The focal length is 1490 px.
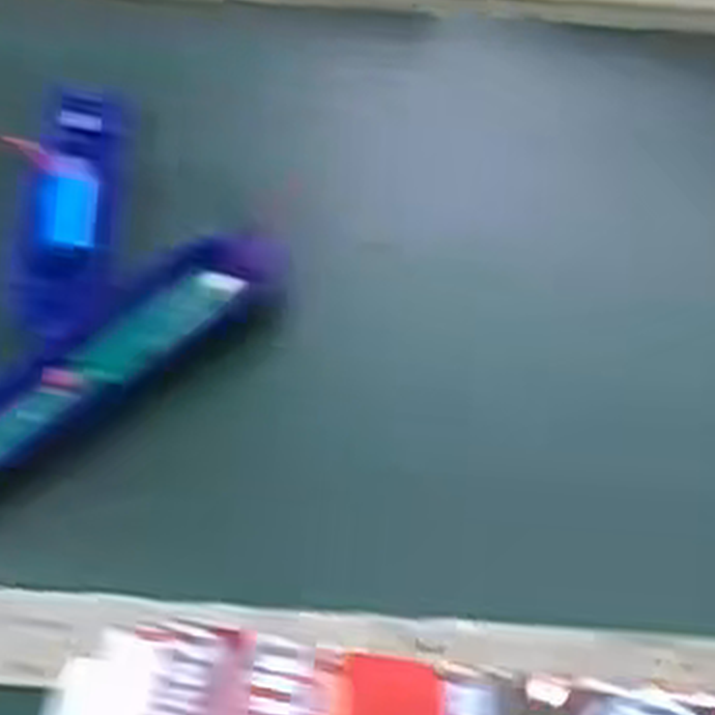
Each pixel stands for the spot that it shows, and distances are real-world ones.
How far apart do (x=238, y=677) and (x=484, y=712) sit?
0.243 ft

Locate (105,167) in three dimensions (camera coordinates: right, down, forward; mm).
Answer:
(-113, -85, 676)

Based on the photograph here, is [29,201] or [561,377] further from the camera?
[561,377]

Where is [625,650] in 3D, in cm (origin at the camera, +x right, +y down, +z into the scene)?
(8.8, 9.6, 48.8)

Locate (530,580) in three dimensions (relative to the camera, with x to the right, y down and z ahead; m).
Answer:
(0.116, 0.149, 0.992)

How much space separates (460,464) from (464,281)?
0.120 m

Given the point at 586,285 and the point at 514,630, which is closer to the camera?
the point at 514,630

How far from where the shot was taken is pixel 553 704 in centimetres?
45.0

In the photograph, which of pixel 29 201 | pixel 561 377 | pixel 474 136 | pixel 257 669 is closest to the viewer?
pixel 257 669

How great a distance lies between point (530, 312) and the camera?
0.951 metres

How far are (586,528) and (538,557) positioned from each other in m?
0.039

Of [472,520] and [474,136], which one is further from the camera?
[472,520]

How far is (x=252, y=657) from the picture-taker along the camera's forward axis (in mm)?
455

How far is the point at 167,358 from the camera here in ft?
1.890

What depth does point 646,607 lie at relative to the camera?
1.006 meters

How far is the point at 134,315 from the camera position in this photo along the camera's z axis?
592mm

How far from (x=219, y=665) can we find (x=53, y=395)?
14.6cm

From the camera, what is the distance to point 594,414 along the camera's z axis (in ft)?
3.222

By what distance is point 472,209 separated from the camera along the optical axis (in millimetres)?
906

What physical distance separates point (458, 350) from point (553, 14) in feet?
0.734

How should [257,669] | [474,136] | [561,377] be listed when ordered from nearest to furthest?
[257,669] → [474,136] → [561,377]

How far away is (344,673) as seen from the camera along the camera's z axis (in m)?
0.455

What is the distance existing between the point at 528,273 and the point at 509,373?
6.8 cm
